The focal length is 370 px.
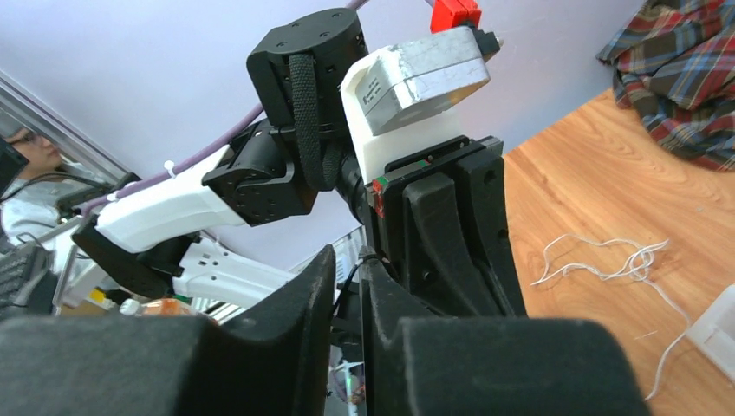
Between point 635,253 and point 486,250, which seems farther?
point 635,253

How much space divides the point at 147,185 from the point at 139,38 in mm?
293

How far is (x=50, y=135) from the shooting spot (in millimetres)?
562

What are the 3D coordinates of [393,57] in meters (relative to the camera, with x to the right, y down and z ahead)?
(0.011, -0.056, 0.139)

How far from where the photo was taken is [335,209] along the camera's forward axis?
2.534ft

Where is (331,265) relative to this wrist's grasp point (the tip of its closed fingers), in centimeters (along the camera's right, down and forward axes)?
(-0.5, 0.0, -2.5)

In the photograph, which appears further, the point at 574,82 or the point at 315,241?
the point at 315,241

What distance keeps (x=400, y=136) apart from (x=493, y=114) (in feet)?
1.918

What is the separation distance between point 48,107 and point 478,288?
66.5cm

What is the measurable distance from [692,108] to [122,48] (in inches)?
31.72

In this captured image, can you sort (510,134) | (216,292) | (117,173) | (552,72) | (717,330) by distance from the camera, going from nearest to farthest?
(717,330)
(216,292)
(117,173)
(552,72)
(510,134)

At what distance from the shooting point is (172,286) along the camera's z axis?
16.99 inches

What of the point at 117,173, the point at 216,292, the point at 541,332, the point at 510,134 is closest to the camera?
the point at 541,332

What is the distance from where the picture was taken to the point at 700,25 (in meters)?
0.514

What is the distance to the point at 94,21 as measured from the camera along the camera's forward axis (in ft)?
1.628

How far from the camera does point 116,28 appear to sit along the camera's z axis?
0.506m

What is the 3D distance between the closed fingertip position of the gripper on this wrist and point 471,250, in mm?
71

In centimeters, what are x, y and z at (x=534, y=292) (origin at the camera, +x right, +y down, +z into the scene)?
(22.7, 11.5, 49.4)

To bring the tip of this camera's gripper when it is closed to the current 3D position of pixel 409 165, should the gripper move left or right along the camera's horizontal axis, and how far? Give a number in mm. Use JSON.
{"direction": "right", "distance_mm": 28}

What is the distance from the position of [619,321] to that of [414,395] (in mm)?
493

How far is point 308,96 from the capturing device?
0.686ft

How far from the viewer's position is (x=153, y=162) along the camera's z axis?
630 mm

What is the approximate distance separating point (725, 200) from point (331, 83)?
1.653 ft

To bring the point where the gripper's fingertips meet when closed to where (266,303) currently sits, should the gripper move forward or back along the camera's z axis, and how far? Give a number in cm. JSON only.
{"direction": "back", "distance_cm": 6.1}

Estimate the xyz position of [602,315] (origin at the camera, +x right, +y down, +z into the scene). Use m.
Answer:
(0.278, 0.127, 0.430)

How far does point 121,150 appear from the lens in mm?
606
